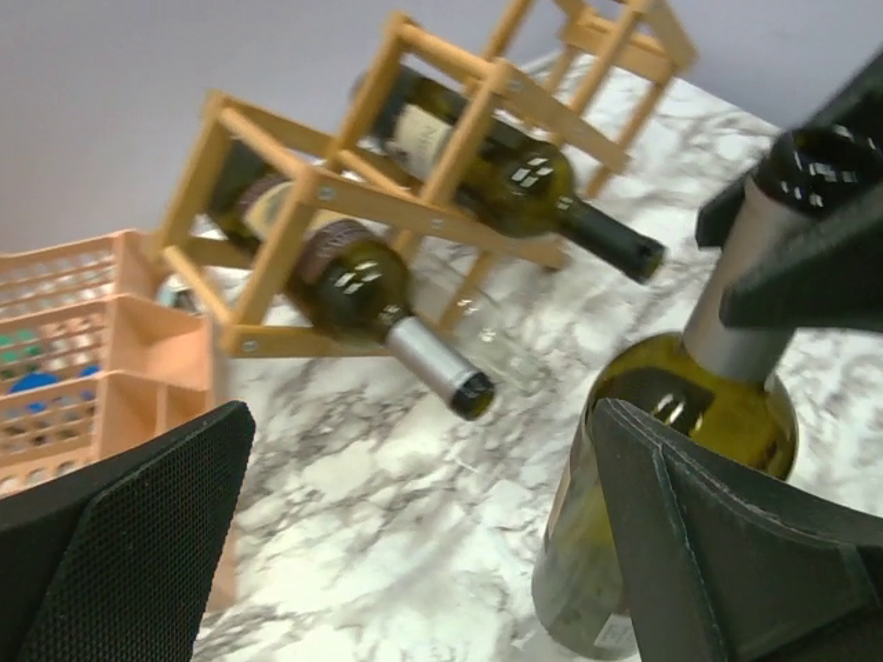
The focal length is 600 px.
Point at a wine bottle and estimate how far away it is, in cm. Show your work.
Position in the image: (694, 375)
Endpoints: (645, 340), (794, 452)
Size in the image = sqrt((794 - 645)^2 + (452 - 340)^2) = 186 px
Real size: about 6.1 cm
Distance from the camera = focal length * real size / size in the image = 600 * 6.1 / 186 = 19.7 cm
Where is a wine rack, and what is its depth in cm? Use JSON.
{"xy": [657, 55], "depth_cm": 52.0}
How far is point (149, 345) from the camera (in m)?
0.533
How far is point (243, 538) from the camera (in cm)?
44.9
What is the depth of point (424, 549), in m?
0.436
